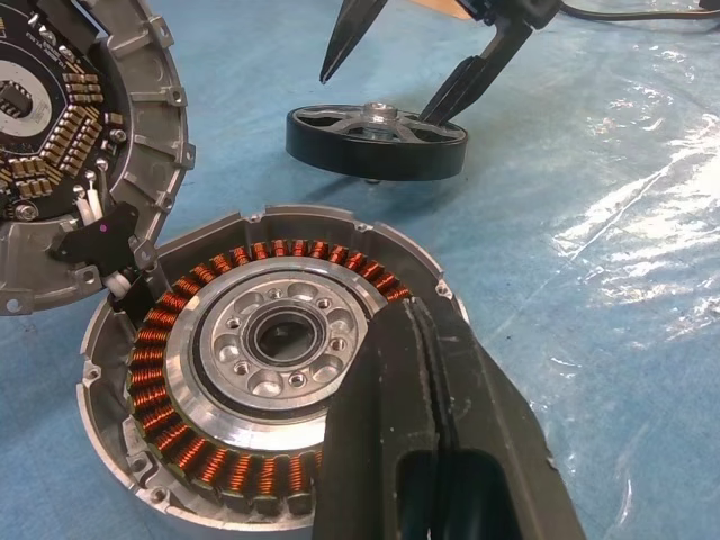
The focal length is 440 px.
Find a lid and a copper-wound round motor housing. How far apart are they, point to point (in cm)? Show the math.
Lid: at (93, 123), depth ≈ 11.0 cm
Copper-wound round motor housing: at (206, 396), depth ≈ 10.3 cm
Difference across the image ≈ 7.4 cm
Depth difference = 11.0 - 10.3 = 0.7 cm
Total distance = √(difference across the image² + depth difference²) = √(7.4² + 0.7²) = 7.4 cm
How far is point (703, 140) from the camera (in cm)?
27.1
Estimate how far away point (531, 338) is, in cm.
16.0
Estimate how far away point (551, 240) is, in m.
0.20
